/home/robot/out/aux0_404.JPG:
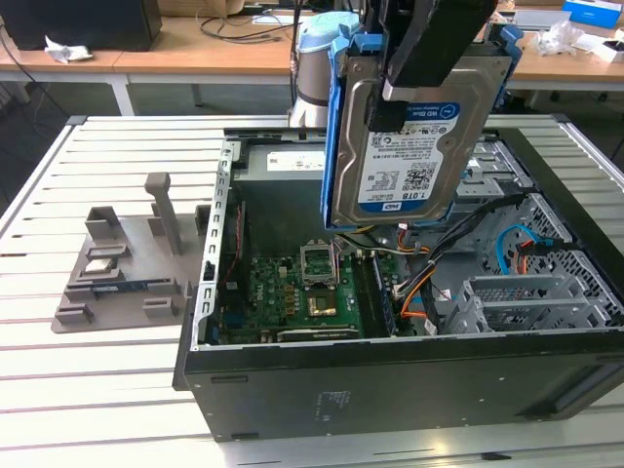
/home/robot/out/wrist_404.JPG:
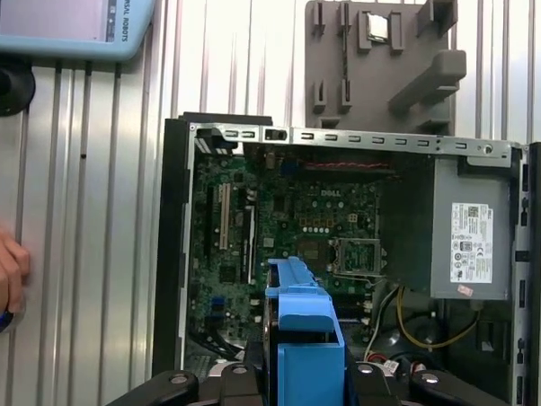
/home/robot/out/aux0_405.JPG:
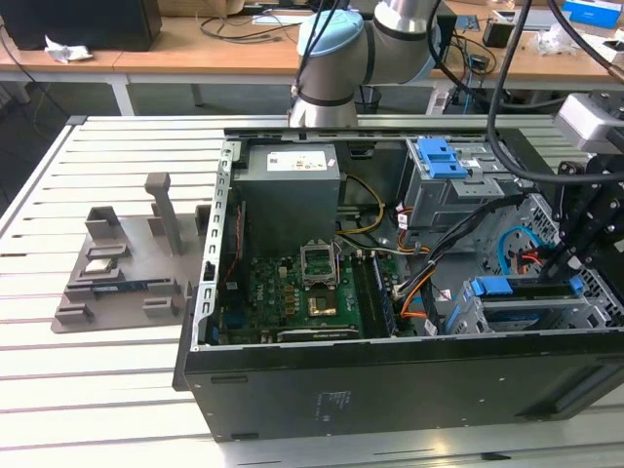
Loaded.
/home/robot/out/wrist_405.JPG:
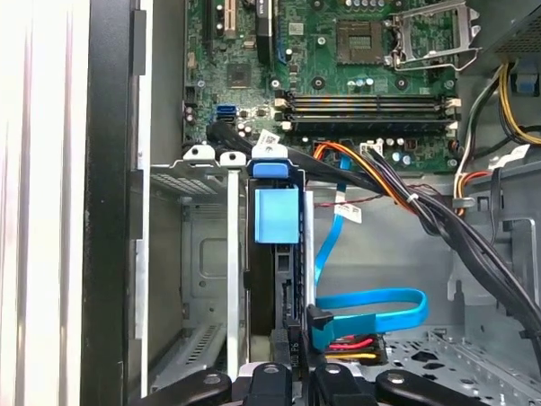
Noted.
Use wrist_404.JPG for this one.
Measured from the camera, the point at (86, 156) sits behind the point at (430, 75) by 4.1 inches.
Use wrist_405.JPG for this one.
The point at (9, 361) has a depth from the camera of 12.6 inches.
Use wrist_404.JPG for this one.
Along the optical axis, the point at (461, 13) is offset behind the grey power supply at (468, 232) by 7.1 inches.
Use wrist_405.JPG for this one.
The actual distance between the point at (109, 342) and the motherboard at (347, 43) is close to 11.8 inches.
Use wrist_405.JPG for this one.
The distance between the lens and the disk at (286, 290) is 6.8 inches.
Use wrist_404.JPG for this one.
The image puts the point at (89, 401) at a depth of 18.5 inches.
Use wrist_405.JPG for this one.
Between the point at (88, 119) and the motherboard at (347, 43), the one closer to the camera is the point at (88, 119).
